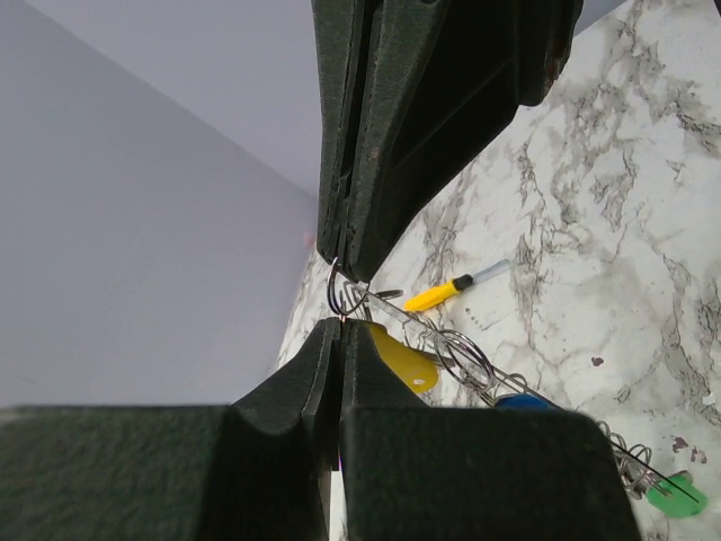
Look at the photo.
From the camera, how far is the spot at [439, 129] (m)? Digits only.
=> 0.142
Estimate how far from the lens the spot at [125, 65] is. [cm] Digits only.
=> 78.3
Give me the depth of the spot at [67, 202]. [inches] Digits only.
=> 25.9
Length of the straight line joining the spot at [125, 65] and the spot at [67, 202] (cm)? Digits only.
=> 29.4
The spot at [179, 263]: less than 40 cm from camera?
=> No.
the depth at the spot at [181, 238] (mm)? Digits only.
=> 760
